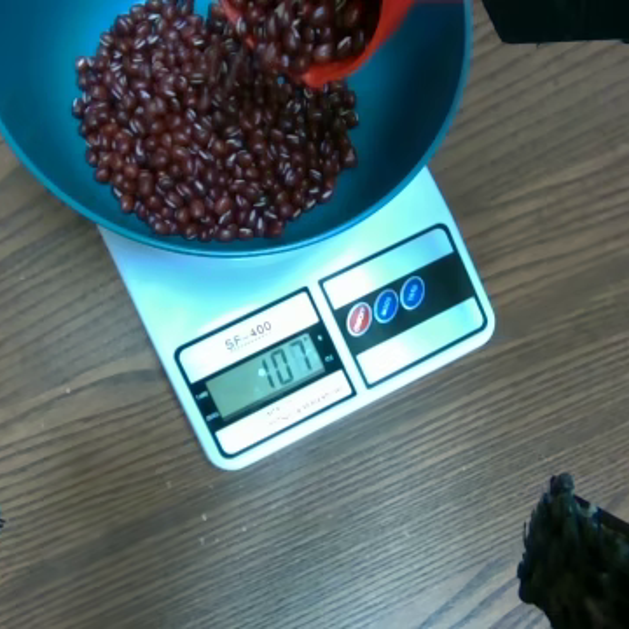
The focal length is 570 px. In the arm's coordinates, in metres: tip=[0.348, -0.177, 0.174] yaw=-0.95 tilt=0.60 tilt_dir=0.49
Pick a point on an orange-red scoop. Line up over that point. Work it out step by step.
Orange-red scoop: at (310, 32)
Going straight down, the gripper lands at: (235, 439)
Gap right in the image ~ 0.015 m
Gap up in the image ~ 0.119 m
Image right, in the arm's axes = (cos(yaw), sin(yaw)) = (cos(-0.95), sin(-0.95)) = (0.582, -0.813)
Image up, in the arm's axes = (-sin(yaw), cos(yaw)) = (0.813, 0.582)
Move = gap right * image right + gap up * image up = 0.015 * (0.582, -0.813) + 0.119 * (0.813, 0.582) = (0.105, 0.057) m
Goal = tip + move = (0.348, -0.177) + (0.105, 0.057) = (0.453, -0.120) m
Length of the move = sqrt(0.105**2 + 0.057**2) = 0.119 m
Already lined up (within 0.02 m)? 0.119 >= 0.02, so no
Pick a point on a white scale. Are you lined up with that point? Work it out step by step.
White scale: at (152, 287)
Going straight down, the gripper lands at: (235, 439)
Gap right in the image ~ -0.038 m
Gap up in the image ~ 0.068 m
Image right, in the arm's axes = (cos(yaw), sin(yaw)) = (cos(-0.95), sin(-0.95)) = (0.582, -0.813)
Image up, in the arm's axes = (-sin(yaw), cos(yaw)) = (0.813, 0.582)
Move = gap right * image right + gap up * image up = -0.038 * (0.582, -0.813) + 0.068 * (0.813, 0.582) = (0.033, 0.070) m
Goal = tip + move = (0.348, -0.177) + (0.033, 0.070) = (0.381, -0.107) m
Length of the move = sqrt(0.033**2 + 0.070**2) = 0.077 m
Lined up (within 0.02 m)? 0.077 >= 0.02, so no
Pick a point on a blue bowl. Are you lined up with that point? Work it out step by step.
Blue bowl: at (23, 88)
Going straight down, the gripper lands at: (235, 439)
Gap right in the image ~ -0.080 m
Gap up in the image ~ 0.129 m
Image right, in the arm's axes = (cos(yaw), sin(yaw)) = (cos(-0.95), sin(-0.95)) = (0.582, -0.813)
Image up, in the arm's axes = (-sin(yaw), cos(yaw)) = (0.813, 0.582)
Move = gap right * image right + gap up * image up = -0.080 * (0.582, -0.813) + 0.129 * (0.813, 0.582) = (0.058, 0.140) m
Goal = tip + move = (0.348, -0.177) + (0.058, 0.140) = (0.406, -0.037) m
Length of the move = sqrt(0.058**2 + 0.140**2) = 0.152 m
Lined up (within 0.02 m)? 0.152 >= 0.02, so no
